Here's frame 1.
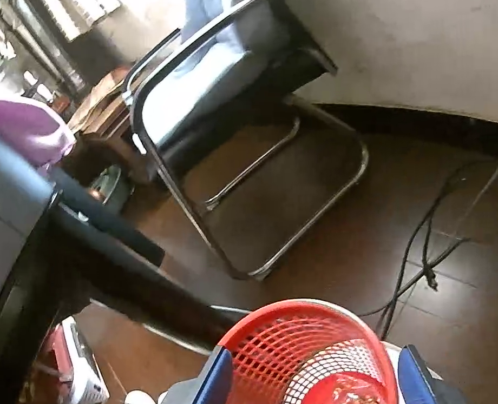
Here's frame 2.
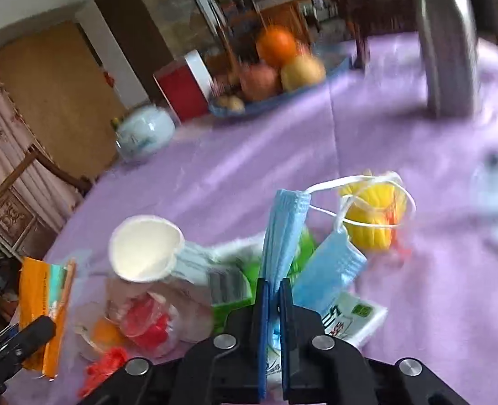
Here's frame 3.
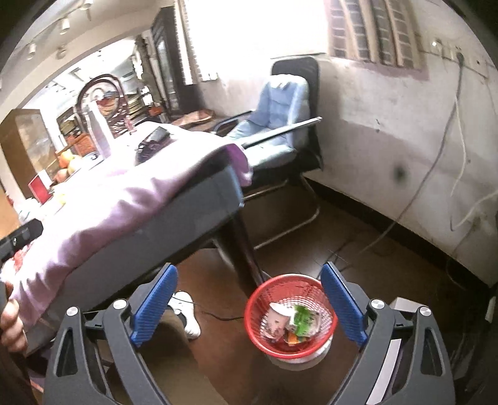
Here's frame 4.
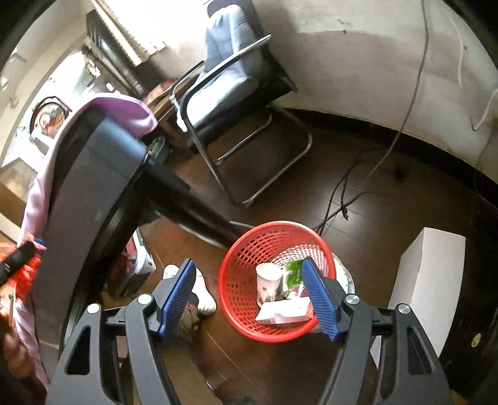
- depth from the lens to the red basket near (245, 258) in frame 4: 35.5cm
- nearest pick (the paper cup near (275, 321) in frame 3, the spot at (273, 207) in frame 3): the paper cup near (275, 321) in frame 3
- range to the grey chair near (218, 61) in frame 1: 65.7cm
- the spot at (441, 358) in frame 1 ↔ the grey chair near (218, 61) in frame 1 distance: 74.5cm
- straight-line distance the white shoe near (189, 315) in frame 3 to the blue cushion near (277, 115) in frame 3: 100.3cm
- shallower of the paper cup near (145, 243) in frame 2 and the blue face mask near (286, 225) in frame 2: the blue face mask
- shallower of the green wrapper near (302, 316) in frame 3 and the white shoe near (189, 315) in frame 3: the green wrapper
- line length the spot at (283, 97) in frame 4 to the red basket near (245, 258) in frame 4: 87.4cm
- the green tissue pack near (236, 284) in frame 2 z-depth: 13.0cm
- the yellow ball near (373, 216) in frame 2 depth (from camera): 15.5cm
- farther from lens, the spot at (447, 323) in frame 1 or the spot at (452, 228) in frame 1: the spot at (452, 228) in frame 1
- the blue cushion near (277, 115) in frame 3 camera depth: 83.5cm
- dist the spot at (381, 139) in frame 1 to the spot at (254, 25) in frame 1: 54.6cm
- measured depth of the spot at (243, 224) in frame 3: 35.0cm
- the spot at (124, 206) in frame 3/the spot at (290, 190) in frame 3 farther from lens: the spot at (290, 190) in frame 3
